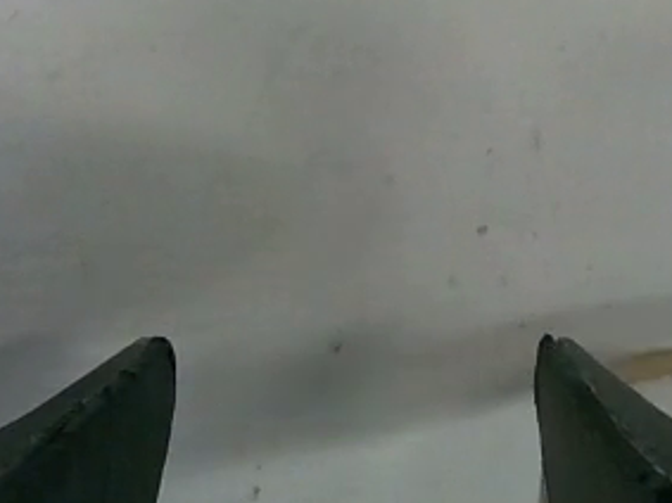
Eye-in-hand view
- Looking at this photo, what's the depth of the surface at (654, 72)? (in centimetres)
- 26.8 cm.
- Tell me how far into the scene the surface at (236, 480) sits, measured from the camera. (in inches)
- 8.0 in.
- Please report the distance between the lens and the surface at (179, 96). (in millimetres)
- 184 mm.
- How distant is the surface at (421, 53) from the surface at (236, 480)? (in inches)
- 4.1 in.
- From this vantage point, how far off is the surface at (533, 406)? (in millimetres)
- 255 mm.
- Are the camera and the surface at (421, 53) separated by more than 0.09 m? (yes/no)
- Yes.
